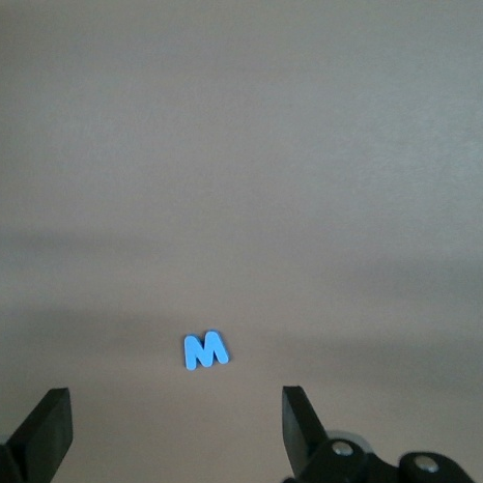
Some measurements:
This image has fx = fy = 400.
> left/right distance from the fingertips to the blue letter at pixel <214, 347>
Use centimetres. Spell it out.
two centimetres to the right
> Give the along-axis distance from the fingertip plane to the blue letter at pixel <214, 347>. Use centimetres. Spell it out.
eighteen centimetres
